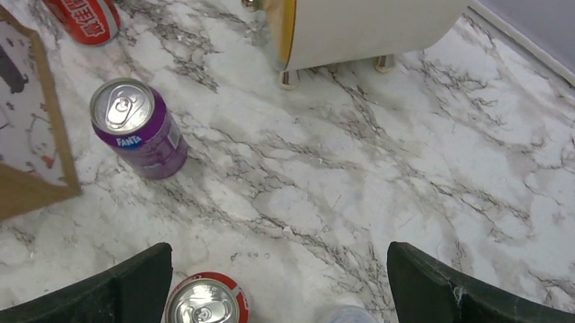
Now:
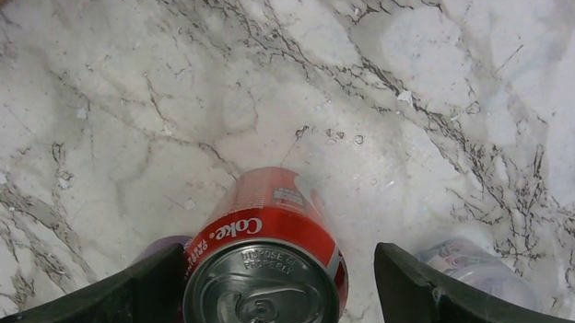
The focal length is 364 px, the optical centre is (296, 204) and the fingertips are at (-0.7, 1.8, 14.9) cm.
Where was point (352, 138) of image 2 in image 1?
[263, 255]
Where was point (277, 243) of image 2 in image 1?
[208, 281]
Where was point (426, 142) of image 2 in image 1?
[305, 251]
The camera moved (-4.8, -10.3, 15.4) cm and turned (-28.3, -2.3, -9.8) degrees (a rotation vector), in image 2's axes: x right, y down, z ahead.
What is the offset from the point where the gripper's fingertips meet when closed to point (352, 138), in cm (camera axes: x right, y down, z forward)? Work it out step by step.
Same point in image 1: (263, 255)
Lens distortion: small
With the camera's turn undone = (263, 255) rotated by (28.3, 2.3, 9.8) degrees = (284, 65)
Shift in y = 65 − 138 = -73 px
Pixels from centre = 65 − 204 = -139 px
Depth = (focal length × move down − pixels from centre × move ahead) / shift = (364 × (-10.3) − (-139) × 15.4) / (-73) = (-3749.2 − (-2140.6)) / (-73) = -1608.6 / (-73) = 22.0 cm
Right of the camera = (x − centre x) × depth / focal length = (352 − 296) × 22.0 / 364 = 3.4 cm
Down from the camera = (y − centre y) × depth / focal length = (138 − 204) × 22.0 / 364 = -4.0 cm
From the fingertips = (right, down, depth) − fingertips = (3.4, -4.0, 22.0) − (-0.7, 1.8, 14.9) = (4.1, -5.8, 7.1) cm
Is that point where the fingertips would close? no
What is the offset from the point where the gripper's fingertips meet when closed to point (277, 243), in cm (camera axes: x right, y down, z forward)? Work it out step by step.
Same point in image 1: (208, 281)
Lens distortion: small
With the camera's turn undone = (208, 281) rotated by (28.3, 2.3, 9.8) degrees = (225, 83)
Shift in y = 83 − 243 = -160 px
Pixels from centre = 83 − 204 = -121 px
Depth = (focal length × move down − pixels from centre × move ahead) / shift = (364 × (-10.3) − (-121) × 15.4) / (-160) = (-3749.2 − (-1863.4)) / (-160) = -1885.8 / (-160) = 11.8 cm
Right of the camera = (x − centre x) × depth / focal length = (277 − 296) × 11.8 / 364 = -0.6 cm
Down from the camera = (y − centre y) × depth / focal length = (243 − 204) × 11.8 / 364 = 1.3 cm
From the fingertips = (right, down, depth) − fingertips = (-0.6, 1.3, 11.8) − (-0.7, 1.8, 14.9) = (0.1, -0.5, -3.1) cm
Is that point where the fingertips would close? no
